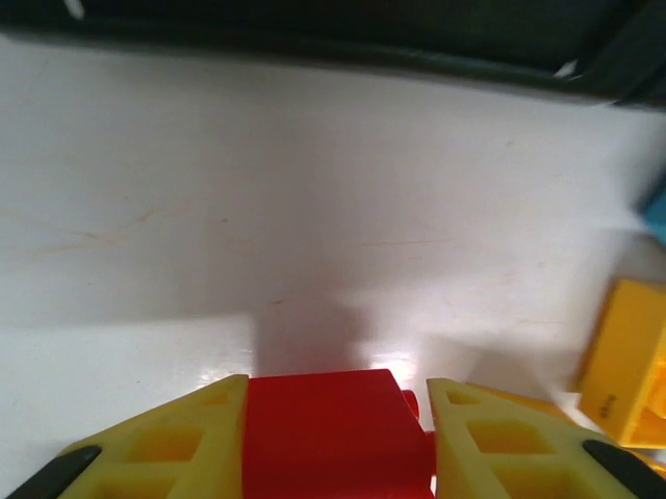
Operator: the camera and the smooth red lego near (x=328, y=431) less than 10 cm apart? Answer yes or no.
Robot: Yes.
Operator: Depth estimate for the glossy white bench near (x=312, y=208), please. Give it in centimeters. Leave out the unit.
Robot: 11.2
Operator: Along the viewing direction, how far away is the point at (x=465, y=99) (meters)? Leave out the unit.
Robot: 0.111
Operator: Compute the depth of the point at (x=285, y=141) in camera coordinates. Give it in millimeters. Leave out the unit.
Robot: 106
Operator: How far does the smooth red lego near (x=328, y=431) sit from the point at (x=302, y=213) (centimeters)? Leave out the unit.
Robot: 5.6
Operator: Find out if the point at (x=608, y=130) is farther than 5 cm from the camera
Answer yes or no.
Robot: Yes.
